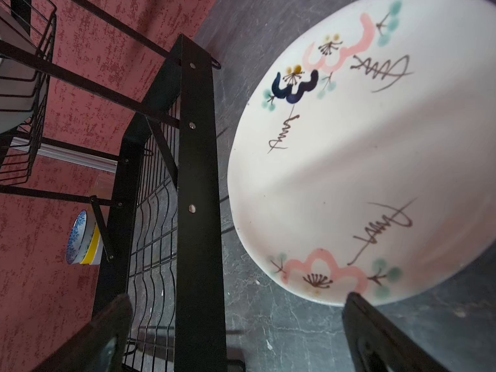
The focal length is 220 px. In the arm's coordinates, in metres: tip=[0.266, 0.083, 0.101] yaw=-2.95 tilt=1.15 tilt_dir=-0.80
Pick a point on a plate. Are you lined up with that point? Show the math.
Plate: at (389, 145)
Spot straight below the gripper: (315, 300)
Offset right in the picture: about 0.056 m
Offset up in the picture: about 0.081 m
Picture right, in the arm's axes = (cos(yaw), sin(yaw)) = (cos(-2.95), sin(-2.95)) = (-0.982, -0.190)
Picture up, in the arm's axes = (-sin(yaw), cos(yaw)) = (0.190, -0.982)
Move = offset right * picture right + offset up * picture up = 0.056 * (-0.982, -0.190) + 0.081 * (0.190, -0.982) = (-0.040, -0.090) m
New position = tip + move = (0.266, 0.083) + (-0.040, -0.090) = (0.226, -0.007) m
Distance to move = sqrt((-0.040)^2 + (-0.090)^2) = 0.098 m
Lined up (within 0.02 m)? 0.098 >= 0.02, so no
